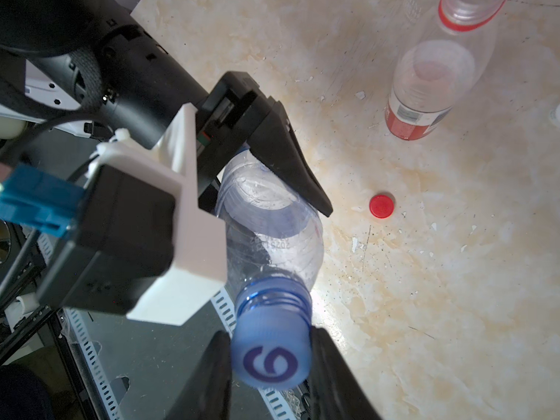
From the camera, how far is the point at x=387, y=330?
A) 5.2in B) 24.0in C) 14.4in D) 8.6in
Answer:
C)
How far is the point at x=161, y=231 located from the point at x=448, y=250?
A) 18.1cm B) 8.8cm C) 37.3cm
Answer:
C)
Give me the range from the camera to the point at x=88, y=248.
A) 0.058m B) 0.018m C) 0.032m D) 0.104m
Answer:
A)
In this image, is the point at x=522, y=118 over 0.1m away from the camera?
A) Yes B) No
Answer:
A)
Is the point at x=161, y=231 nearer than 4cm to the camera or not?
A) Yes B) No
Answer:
B)
